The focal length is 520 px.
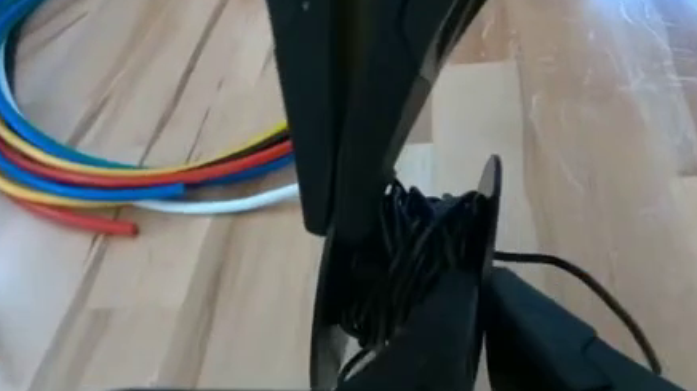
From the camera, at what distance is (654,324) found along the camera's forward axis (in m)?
0.146

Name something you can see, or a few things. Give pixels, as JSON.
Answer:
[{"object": "cords", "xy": [413, 241]}]

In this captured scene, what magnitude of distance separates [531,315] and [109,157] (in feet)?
0.740

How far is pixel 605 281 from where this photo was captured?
0.520 ft

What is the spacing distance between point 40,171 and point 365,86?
0.194m

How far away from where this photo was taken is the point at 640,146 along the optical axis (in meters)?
0.191

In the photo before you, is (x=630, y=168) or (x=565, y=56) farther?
(x=565, y=56)

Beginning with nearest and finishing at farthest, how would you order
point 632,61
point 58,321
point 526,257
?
point 526,257 < point 58,321 < point 632,61

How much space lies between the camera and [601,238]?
0.554 feet

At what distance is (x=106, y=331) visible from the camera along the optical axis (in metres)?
0.189

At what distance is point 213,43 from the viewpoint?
0.299 meters

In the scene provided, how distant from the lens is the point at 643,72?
21.6 cm

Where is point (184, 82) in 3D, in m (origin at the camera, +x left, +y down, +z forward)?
(0.083, -0.058, 0.281)

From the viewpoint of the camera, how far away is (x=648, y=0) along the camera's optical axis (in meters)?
0.249

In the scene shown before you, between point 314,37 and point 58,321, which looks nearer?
point 314,37

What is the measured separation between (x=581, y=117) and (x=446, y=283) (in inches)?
5.82

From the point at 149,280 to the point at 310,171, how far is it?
12.2cm

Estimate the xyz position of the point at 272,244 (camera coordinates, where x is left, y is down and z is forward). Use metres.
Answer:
(0.027, 0.019, 0.198)
